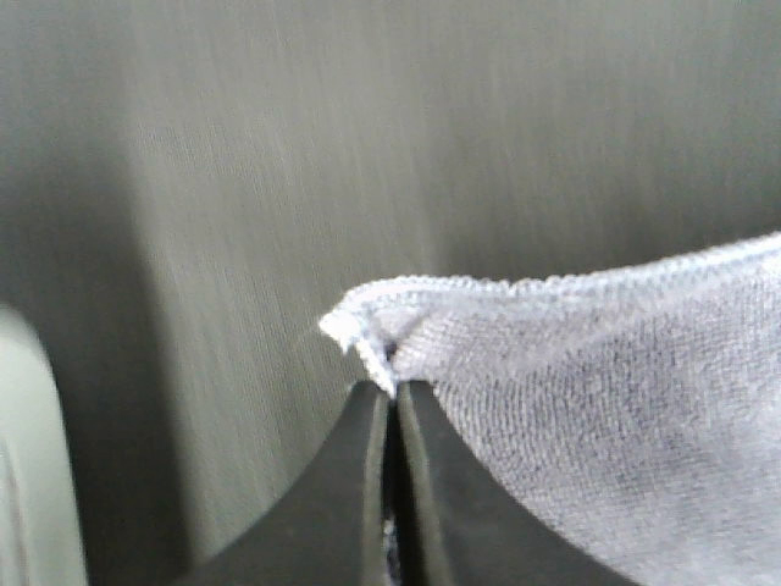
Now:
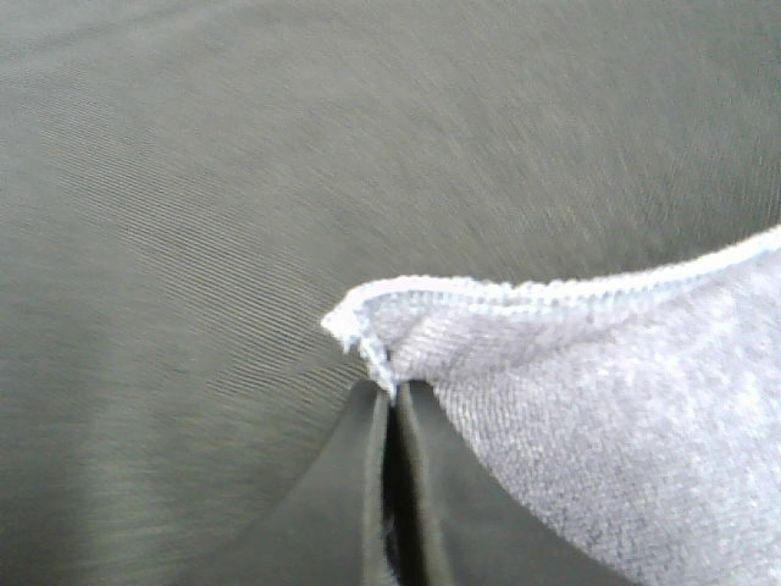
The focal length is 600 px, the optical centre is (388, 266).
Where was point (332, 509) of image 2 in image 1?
on the gripper
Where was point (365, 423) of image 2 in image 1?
on the gripper
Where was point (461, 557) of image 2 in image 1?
on the gripper
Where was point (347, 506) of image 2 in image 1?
on the gripper
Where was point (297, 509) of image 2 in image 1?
on the gripper
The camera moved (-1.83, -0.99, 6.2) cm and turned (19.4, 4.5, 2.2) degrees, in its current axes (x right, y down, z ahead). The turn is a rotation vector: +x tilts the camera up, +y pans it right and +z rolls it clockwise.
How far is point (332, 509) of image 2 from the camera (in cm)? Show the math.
Same point in image 1: it moves with the camera, so can't triangulate
Depth by eye: about 7.4 cm
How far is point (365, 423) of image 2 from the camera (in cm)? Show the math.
Same point in image 1: it moves with the camera, so can't triangulate
Depth by eye: about 9.7 cm
